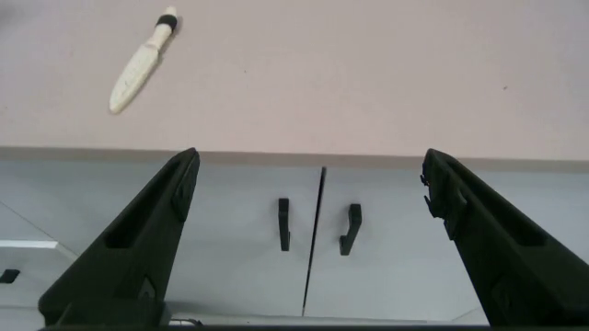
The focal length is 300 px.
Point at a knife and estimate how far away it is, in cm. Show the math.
Position in the image: (143, 73)
Opposite edges: (133, 53), (155, 68)
Size in pixels = √((155 - 133)² + (68 - 53)²) = 27 px
Physical size ≈ 2.8 cm
Distance = focal length · physical size / size in pixels = 300 · 2.8 / 27 = 31.1 cm
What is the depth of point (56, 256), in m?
0.494
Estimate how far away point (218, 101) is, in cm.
27.2
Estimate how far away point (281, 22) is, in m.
0.347
